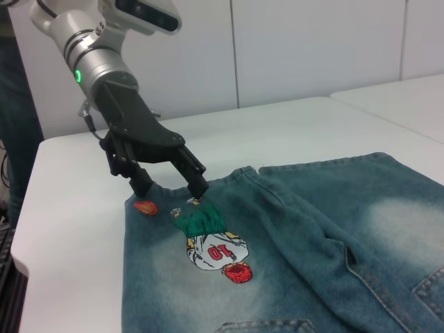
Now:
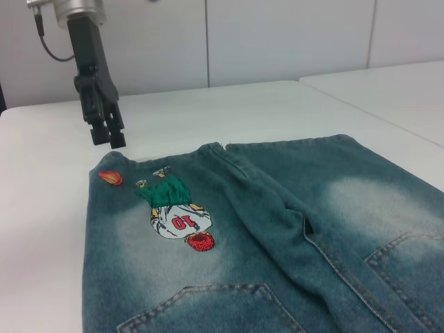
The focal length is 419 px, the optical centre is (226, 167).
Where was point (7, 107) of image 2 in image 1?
[44, 138]
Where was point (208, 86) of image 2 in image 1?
[238, 106]
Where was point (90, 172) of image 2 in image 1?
[126, 202]
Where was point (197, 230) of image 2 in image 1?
[234, 260]
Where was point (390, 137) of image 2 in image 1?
[431, 153]
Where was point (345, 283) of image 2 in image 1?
[394, 319]
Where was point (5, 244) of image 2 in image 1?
[46, 280]
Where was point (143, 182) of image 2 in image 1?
[178, 210]
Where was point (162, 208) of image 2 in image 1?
[198, 237]
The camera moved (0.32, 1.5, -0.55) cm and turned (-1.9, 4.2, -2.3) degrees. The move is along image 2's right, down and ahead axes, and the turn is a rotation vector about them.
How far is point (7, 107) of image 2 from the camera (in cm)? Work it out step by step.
Match in image 1: (44, 138)
Lens distortion: small
Without the rotation = (44, 138) rotated by (1.9, -4.2, 2.3) degrees = (7, 115)
Shift in y = 115 - 107 = 8 px, too small to triangulate
Depth ≈ 80.0 cm
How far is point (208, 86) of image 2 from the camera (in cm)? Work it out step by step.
Match in image 1: (238, 106)
Lens distortion: small
Without the rotation = (238, 106) rotated by (1.9, -4.2, 2.3) degrees = (210, 92)
Shift in y = 92 - 86 = 6 px, too small to triangulate
Depth ≈ 89.4 cm
